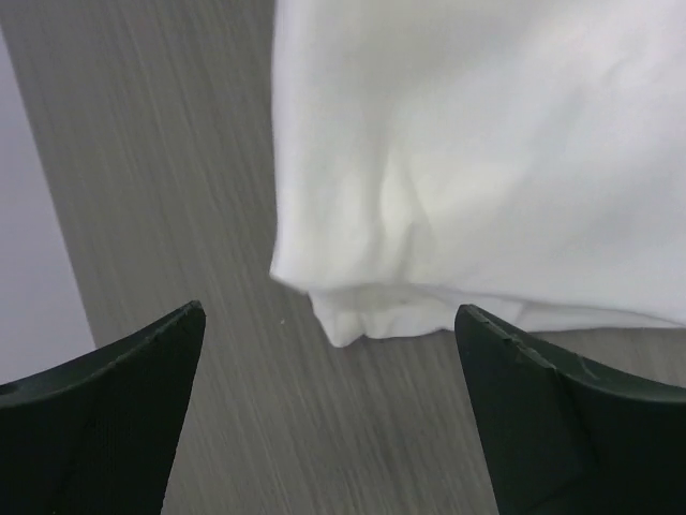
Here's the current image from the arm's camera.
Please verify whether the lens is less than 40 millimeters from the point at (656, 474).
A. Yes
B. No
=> B
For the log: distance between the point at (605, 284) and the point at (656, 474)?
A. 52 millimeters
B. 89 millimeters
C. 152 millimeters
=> C
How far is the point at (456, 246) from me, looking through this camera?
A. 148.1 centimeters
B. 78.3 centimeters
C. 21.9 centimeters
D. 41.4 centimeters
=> C
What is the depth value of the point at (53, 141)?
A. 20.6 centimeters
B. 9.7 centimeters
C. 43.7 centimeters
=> C
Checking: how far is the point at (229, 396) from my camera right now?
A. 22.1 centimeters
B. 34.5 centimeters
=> B
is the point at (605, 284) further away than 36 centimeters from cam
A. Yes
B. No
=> B
